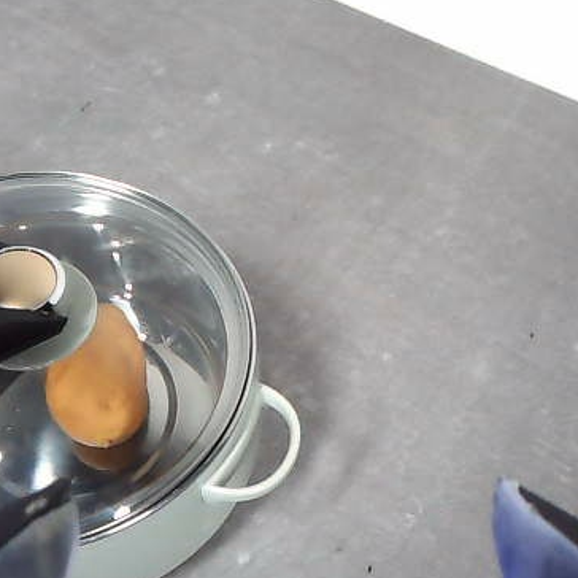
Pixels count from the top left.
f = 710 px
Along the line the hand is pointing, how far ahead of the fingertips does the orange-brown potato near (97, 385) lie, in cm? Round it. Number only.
28
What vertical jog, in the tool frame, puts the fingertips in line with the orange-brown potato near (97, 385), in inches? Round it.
down 4
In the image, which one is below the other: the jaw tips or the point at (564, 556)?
the point at (564, 556)
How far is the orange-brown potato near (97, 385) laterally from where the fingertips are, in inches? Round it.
left 4
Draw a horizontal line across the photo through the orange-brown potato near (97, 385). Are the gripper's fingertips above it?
no
